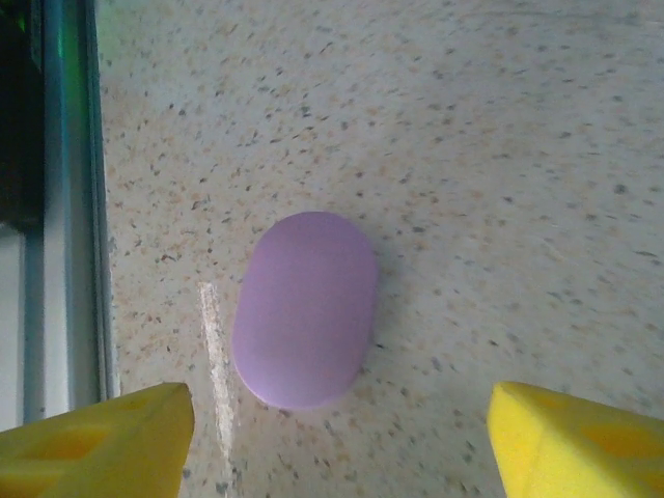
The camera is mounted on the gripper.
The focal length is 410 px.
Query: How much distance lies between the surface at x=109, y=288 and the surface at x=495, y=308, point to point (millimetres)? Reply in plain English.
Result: Between the surface at x=109, y=288 and the surface at x=495, y=308, the distance is 140 mm.
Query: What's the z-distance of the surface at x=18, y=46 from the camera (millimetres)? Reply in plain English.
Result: In this image, the depth of the surface at x=18, y=46 is roughly 176 mm.
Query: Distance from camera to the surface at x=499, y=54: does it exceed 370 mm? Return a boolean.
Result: False
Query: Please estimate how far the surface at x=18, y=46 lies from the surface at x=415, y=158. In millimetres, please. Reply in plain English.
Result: The surface at x=415, y=158 lies at a distance from the surface at x=18, y=46 of about 179 mm.
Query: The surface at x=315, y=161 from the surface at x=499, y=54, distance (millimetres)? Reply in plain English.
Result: The segment joining the surface at x=315, y=161 and the surface at x=499, y=54 has a length of 89 mm.
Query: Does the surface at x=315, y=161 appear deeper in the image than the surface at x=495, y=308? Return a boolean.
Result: True
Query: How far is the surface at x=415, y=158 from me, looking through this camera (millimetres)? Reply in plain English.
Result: The depth of the surface at x=415, y=158 is 156 mm.
